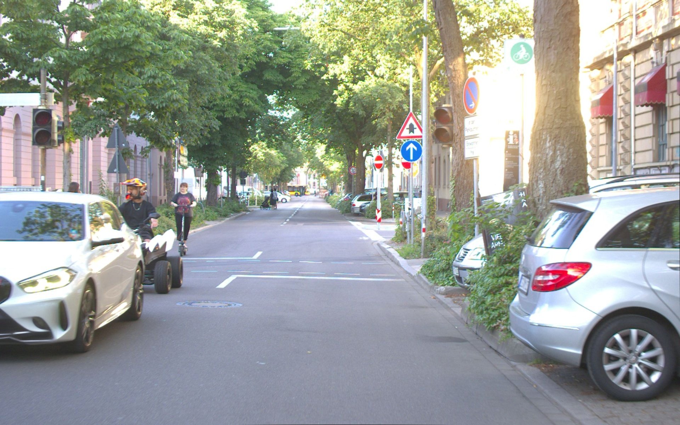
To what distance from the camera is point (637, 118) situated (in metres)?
31.9

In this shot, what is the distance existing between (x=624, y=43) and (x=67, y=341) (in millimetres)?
26062

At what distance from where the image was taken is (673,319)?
8729 mm

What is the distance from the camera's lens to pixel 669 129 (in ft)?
97.9

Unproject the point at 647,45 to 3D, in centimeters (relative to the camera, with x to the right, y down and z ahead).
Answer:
(783, -408, 3070)

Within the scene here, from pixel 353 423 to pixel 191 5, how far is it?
43608mm

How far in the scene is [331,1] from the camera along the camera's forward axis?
38113 millimetres

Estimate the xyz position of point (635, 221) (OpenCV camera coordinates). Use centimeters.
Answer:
(219, 10, 893)

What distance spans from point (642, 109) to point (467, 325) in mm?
19019

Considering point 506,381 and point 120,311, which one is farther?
point 120,311

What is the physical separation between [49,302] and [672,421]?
5.29 meters

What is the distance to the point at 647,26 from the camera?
31628 millimetres

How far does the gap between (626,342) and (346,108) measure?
60817 mm

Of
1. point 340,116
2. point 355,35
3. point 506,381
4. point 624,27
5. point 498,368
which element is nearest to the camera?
point 506,381

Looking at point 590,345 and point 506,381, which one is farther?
point 506,381

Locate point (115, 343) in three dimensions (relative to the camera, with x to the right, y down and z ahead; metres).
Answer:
(-2.15, 1.31, 11.79)

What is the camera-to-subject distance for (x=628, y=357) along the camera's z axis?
8.74m

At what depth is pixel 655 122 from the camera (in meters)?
30.9

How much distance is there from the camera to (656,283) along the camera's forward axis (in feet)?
28.7

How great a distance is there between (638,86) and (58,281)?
23.8 metres

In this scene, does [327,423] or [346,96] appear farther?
[346,96]

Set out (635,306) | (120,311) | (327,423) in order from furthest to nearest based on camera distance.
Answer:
(120,311), (635,306), (327,423)

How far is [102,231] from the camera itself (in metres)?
12.0
